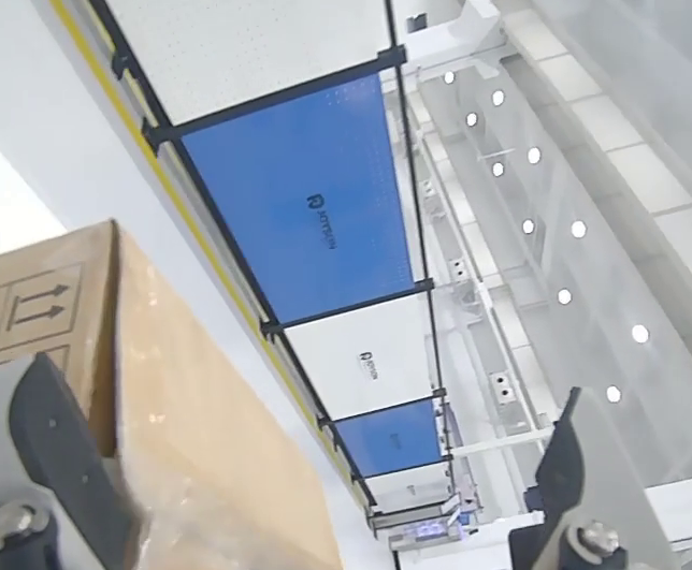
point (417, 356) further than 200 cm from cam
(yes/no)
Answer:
Yes.
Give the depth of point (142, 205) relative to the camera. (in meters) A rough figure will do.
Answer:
Around 2.09 m.
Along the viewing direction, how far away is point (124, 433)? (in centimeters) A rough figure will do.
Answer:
Around 15 cm.
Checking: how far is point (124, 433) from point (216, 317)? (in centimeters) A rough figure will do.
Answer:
Around 252 cm.
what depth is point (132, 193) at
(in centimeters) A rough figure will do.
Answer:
Around 203 cm.
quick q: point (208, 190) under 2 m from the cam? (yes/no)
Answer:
No.
